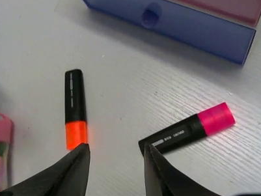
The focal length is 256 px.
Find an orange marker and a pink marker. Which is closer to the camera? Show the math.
Orange marker: at (73, 109), depth: about 31.9 cm
Pink marker: at (189, 131), depth: about 27.2 cm
Compare the depths: 27.2 < 31.9
Answer: pink marker
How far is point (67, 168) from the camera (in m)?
0.104
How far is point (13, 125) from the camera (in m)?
0.361
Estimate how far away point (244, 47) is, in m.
0.247
